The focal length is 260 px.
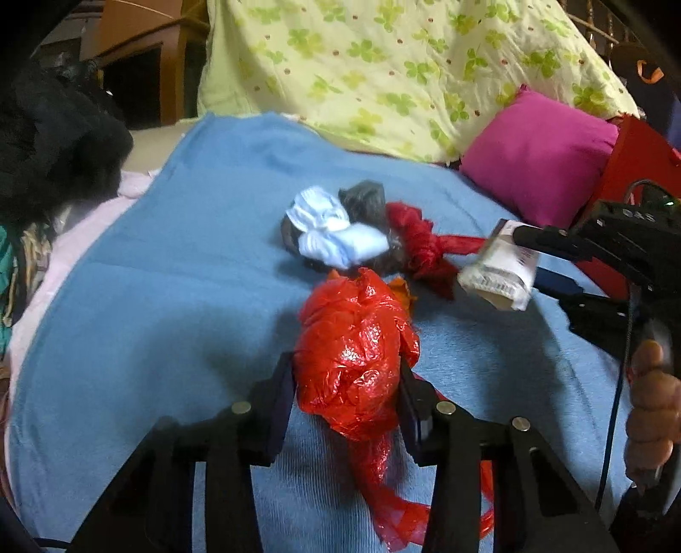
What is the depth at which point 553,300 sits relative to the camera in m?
0.237

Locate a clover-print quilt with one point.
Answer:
(383, 64)

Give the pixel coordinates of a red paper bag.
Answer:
(638, 161)

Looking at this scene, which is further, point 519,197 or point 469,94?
point 469,94

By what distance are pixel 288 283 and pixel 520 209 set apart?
1.584ft

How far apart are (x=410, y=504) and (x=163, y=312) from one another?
208 mm

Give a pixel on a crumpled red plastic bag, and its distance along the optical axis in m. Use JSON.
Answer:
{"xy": [353, 340], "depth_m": 0.097}

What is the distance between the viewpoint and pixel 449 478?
0.153 ft

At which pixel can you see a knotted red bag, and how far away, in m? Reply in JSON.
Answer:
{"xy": [417, 243], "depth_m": 0.229}

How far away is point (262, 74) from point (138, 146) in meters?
0.410

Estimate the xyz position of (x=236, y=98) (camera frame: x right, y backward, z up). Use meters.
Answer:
(-0.349, -0.647, 0.653)

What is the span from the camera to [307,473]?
0.362 feet

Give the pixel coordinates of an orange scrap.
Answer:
[402,291]

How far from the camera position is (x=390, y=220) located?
0.255 metres

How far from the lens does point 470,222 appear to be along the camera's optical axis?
0.332 metres

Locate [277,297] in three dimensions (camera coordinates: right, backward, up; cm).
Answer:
(-4.9, -20.2, -0.4)

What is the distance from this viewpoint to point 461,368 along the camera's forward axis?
6.63 inches

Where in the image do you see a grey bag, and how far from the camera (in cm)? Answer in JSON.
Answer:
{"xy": [365, 199], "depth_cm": 20.0}

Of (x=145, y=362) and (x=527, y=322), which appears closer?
(x=145, y=362)

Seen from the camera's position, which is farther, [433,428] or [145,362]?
[145,362]

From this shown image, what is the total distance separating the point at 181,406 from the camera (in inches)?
4.92

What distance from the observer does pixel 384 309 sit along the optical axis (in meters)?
0.115

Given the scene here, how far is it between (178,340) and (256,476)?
106 mm
